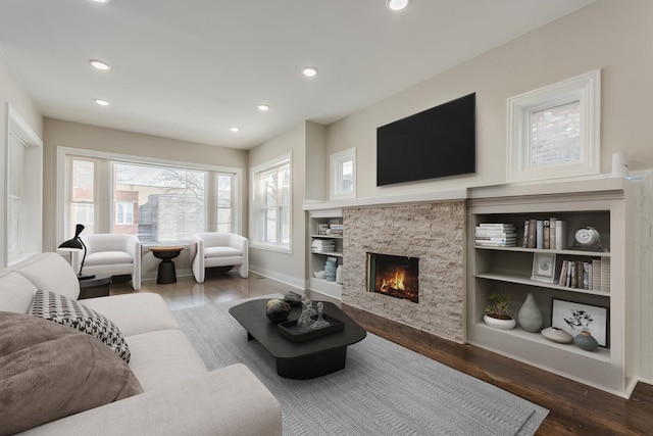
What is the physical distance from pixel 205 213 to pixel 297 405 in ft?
16.6

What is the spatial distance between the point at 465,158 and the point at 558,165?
758 mm

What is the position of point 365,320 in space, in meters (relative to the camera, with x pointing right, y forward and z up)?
(0.43, 3.21, -1.11)

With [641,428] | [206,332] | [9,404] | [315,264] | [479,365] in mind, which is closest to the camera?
[9,404]

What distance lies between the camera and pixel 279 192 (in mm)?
5578

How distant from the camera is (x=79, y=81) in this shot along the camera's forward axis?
3.34 m

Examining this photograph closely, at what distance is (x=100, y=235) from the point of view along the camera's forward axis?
4750 millimetres

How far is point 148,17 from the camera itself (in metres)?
2.32

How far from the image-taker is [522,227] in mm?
2613

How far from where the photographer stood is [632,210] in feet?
6.36

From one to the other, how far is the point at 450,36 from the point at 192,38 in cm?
224

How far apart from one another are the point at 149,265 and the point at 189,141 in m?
2.45

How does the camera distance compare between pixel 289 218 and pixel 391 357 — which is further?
pixel 289 218

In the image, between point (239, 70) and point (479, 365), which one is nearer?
point (479, 365)

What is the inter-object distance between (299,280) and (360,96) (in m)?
2.83

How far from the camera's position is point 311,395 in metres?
1.80

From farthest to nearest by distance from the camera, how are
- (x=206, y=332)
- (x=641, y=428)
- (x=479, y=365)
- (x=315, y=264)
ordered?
(x=315, y=264), (x=206, y=332), (x=479, y=365), (x=641, y=428)

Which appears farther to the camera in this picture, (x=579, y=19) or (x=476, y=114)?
(x=476, y=114)

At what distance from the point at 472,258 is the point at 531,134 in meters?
1.20

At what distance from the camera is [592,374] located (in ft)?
6.33

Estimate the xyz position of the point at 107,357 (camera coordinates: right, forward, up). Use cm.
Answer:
(-69, 93, -44)

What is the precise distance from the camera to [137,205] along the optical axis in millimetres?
5332

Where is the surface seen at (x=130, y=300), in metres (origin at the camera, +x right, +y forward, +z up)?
(-1.40, 2.11, -0.59)
